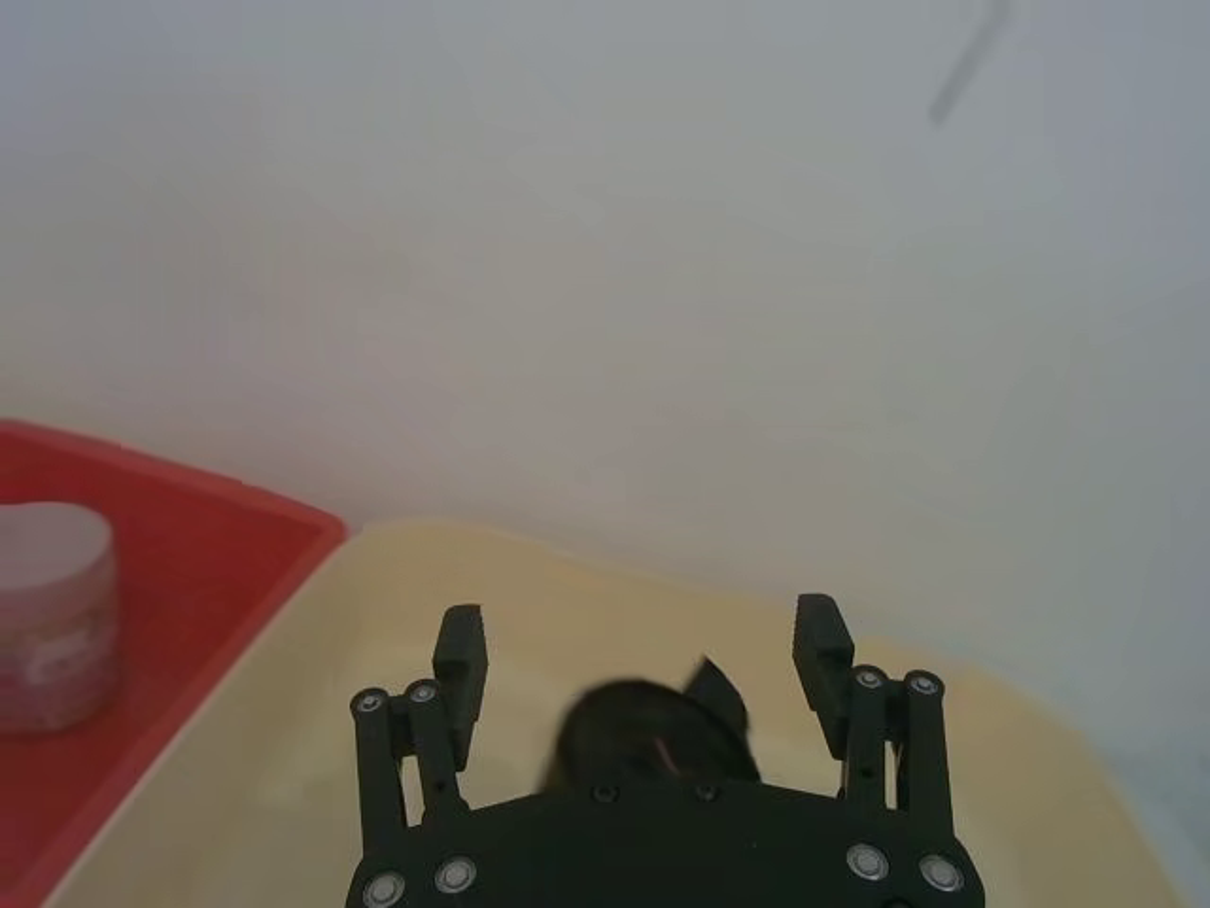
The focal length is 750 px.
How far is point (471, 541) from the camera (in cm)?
36.6
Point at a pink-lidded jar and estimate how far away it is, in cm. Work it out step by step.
Position in the image: (57, 547)
Edge pixels: (59, 504), (59, 727)
Size in pixels = 727 - 504 = 223 px
Physical size: about 8.9 cm
Distance = focal length * physical size / size in pixels = 750 * 8.9 / 223 = 29.9 cm
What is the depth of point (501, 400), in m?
0.409
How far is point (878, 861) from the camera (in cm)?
9.9
